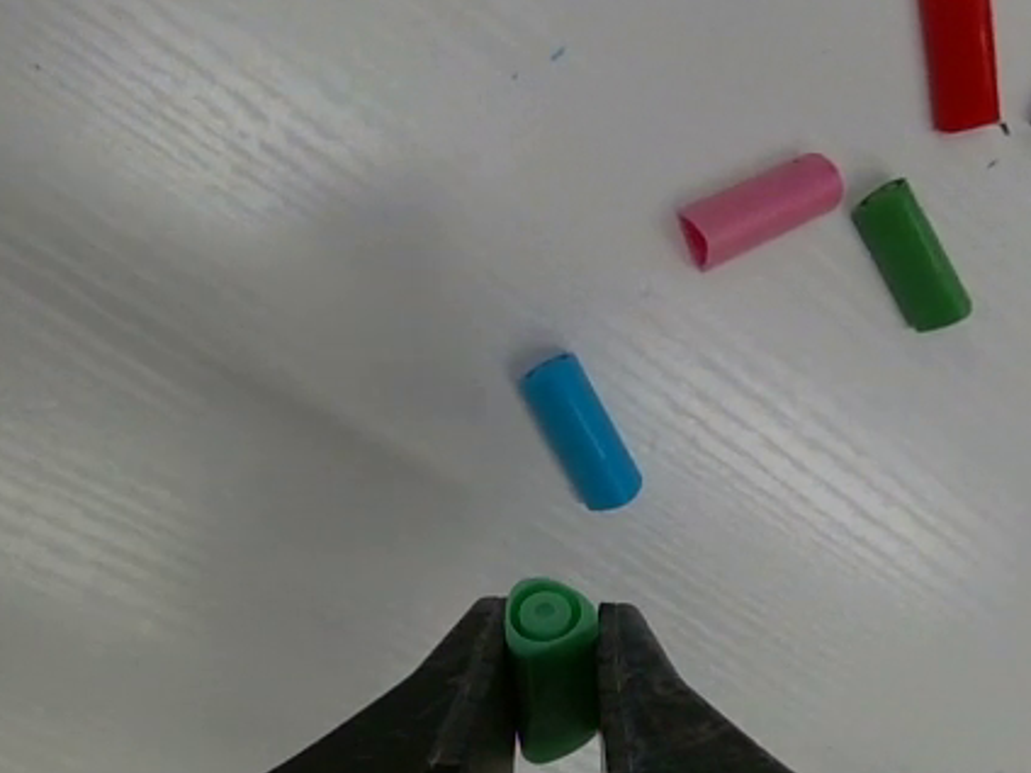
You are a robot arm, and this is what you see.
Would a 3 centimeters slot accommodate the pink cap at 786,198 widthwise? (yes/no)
yes

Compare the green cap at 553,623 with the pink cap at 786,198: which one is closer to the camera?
green cap

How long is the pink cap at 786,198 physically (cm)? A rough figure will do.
3

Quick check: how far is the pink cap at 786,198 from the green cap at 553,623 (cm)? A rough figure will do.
10

